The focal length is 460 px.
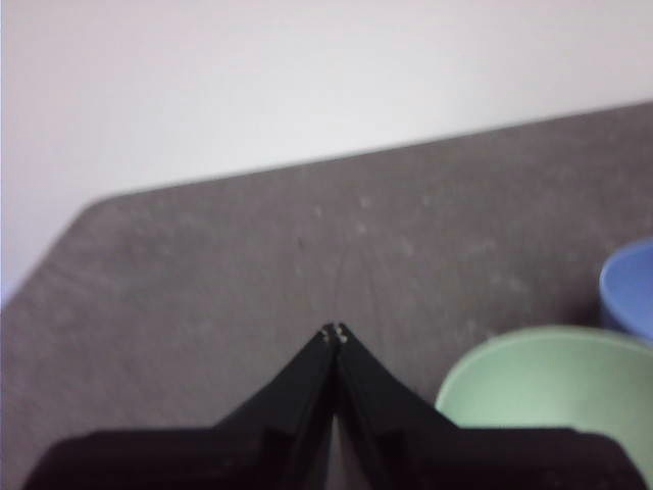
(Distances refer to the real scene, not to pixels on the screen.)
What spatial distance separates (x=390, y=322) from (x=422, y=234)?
6.44 inches

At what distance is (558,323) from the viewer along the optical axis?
15.71 inches

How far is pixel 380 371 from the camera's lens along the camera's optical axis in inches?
3.99

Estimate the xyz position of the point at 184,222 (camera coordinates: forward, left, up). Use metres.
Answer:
(0.687, 0.222, 0.035)

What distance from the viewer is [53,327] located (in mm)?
503

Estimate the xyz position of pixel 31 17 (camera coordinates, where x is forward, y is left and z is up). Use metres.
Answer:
(0.682, 0.448, 0.337)

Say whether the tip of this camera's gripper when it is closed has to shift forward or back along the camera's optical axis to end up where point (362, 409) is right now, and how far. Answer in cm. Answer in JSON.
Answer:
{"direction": "back", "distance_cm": 4.8}

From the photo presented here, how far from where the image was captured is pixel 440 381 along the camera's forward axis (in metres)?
0.362

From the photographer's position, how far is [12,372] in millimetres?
447

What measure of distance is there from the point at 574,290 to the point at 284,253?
31.7 centimetres

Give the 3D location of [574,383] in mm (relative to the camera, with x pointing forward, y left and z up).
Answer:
(287, -148, -85)

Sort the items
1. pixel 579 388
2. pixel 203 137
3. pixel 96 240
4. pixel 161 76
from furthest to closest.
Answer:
pixel 203 137 → pixel 161 76 → pixel 96 240 → pixel 579 388

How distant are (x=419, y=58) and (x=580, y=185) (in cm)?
34.0

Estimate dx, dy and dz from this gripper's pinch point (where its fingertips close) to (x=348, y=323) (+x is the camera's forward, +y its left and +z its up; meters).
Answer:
(0.306, -0.013, -0.047)

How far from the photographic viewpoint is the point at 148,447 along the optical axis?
5.5cm

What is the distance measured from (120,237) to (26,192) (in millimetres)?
272

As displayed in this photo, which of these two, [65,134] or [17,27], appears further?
[65,134]

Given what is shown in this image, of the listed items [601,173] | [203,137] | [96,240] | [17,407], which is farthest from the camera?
[203,137]

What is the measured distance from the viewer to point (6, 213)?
815 mm

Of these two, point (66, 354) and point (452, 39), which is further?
point (452, 39)

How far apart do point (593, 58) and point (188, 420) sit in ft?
2.812

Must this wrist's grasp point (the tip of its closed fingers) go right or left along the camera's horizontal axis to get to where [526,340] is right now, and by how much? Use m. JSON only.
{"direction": "right", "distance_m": 0.118}

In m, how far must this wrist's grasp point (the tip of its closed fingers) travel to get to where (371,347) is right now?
0.282

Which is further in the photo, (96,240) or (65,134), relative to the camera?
(65,134)

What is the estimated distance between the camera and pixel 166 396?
0.392m

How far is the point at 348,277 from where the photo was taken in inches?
19.87

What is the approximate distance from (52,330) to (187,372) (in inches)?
7.57
